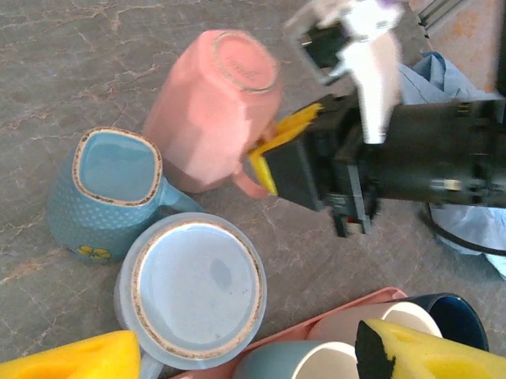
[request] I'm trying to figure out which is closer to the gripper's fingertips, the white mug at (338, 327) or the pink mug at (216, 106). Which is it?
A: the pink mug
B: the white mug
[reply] A: the pink mug
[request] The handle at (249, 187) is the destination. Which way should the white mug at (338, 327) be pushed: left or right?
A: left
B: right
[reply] A: left
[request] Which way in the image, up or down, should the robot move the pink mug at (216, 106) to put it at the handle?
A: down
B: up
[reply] A: down
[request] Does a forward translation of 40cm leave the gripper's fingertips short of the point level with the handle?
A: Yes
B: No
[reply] B: No
